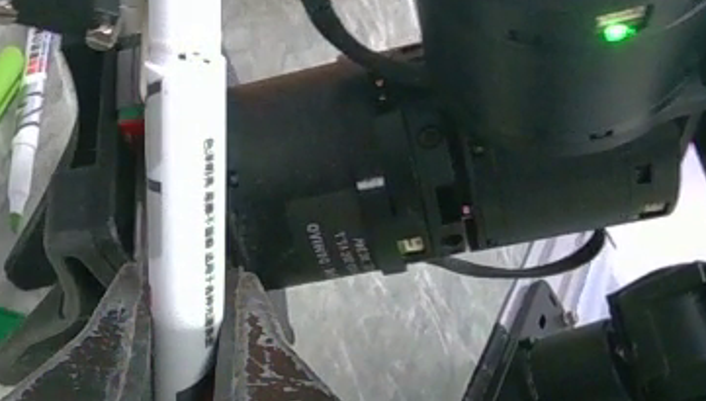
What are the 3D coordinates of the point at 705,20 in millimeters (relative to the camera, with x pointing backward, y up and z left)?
(-152, 31, -59)

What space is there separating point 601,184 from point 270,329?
0.119 m

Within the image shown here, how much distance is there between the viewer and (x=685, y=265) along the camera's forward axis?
0.507 meters

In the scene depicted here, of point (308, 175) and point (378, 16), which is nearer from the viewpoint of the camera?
point (308, 175)

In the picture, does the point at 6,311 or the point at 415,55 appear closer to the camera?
the point at 415,55

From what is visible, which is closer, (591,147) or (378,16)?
(591,147)

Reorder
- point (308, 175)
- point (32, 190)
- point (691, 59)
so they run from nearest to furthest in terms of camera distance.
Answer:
point (691, 59)
point (308, 175)
point (32, 190)

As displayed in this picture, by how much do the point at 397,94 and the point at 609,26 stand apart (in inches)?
2.96

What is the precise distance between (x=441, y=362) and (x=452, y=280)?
6.8cm

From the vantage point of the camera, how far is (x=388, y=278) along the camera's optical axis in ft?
1.632

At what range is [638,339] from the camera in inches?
20.22

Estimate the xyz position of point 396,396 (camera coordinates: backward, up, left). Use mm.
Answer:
(-458, -104, -21)

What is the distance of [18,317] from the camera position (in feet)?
0.933

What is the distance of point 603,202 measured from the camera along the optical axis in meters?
0.208

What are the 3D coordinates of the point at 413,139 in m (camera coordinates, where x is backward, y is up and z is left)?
(-0.204, 0.014, -0.013)

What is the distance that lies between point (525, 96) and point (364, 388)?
0.304 m

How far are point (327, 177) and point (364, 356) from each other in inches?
10.22

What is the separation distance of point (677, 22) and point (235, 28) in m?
0.361

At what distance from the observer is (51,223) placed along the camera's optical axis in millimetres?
177

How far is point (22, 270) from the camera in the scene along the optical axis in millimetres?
274

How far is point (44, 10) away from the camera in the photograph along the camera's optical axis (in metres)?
0.155

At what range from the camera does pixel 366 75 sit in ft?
0.693

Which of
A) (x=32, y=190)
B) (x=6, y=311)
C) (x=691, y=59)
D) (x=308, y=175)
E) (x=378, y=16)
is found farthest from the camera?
(x=378, y=16)
